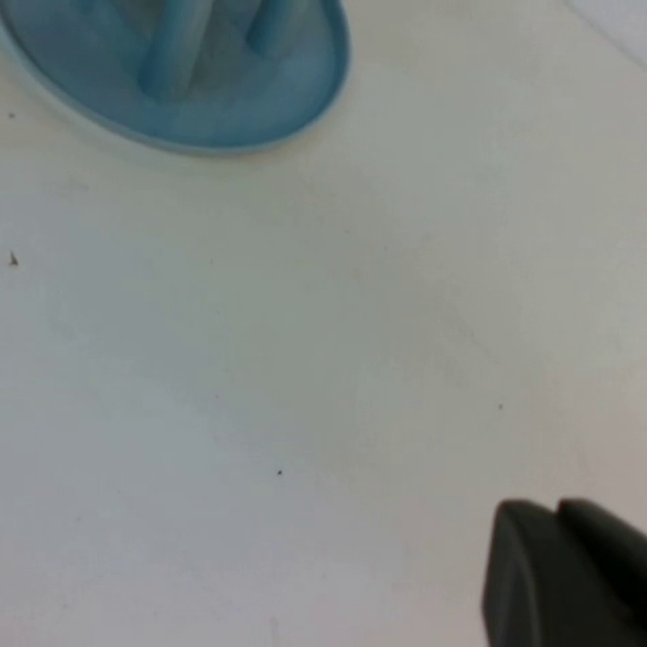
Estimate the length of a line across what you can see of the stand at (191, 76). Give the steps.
True size ≈ 16.6 cm
Opposite edges: (31, 76), (345, 76)
Size in pixels = 345 - 31 = 314 px
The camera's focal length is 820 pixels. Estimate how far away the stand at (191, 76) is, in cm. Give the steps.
Distance from the camera = focal length · true size / size in pixels = 820 · 16.6 / 314 = 43.4 cm
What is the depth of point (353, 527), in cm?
33.6
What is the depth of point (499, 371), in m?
0.40
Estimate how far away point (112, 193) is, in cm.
36.6
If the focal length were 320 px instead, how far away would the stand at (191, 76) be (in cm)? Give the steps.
Distance from the camera = focal length · true size / size in pixels = 320 · 16.6 / 314 = 16.9 cm
